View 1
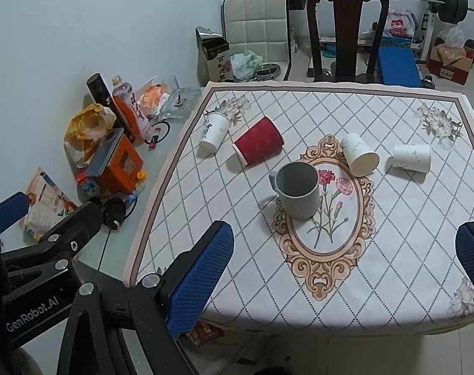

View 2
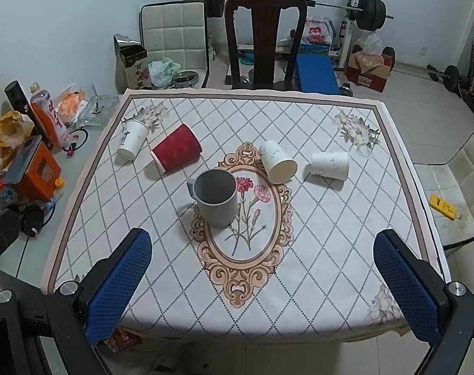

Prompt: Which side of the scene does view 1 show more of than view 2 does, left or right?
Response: left

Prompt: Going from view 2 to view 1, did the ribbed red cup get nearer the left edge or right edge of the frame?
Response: right edge

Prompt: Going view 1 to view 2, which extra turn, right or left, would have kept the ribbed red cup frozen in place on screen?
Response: left

